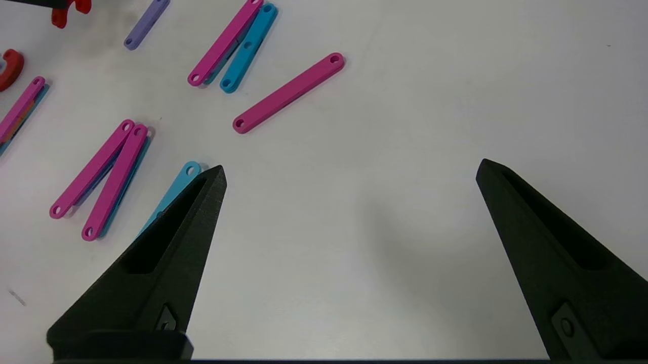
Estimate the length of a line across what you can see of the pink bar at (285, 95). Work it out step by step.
Real size ≈ 12.8 cm
Endpoints: (234, 129), (343, 57)
Size in the image = √((343 - 234)² + (129 - 57)²) = 131 px
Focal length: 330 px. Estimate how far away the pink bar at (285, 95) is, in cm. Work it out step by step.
Depth = focal length × real size / size in the image = 330 × 12.8 / 131 = 32.2 cm
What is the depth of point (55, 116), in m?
0.415
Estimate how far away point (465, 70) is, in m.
0.291
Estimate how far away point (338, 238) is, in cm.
26.8
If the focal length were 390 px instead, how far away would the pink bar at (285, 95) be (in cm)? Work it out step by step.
Depth = focal length × real size / size in the image = 390 × 12.8 / 131 = 38.1 cm
